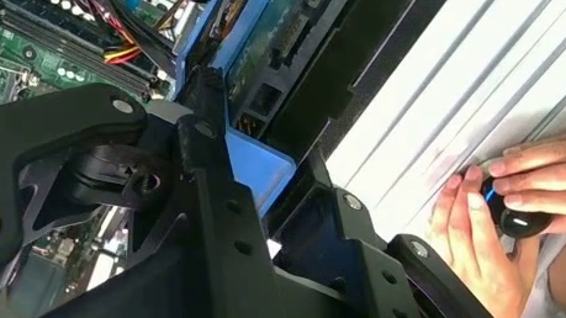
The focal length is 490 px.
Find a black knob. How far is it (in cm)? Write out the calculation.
Location: (519, 224)
Edge pixels: (483, 197), (541, 232)
Size in pixels = √((541 - 483)² + (232 - 197)²) = 68 px
Real size ≈ 5.7 cm
Depth = focal length × real size / size in pixels = 490 × 5.7 / 68 = 41.1 cm
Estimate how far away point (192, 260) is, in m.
0.079
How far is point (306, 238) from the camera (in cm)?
12.4
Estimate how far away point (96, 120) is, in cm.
10.0
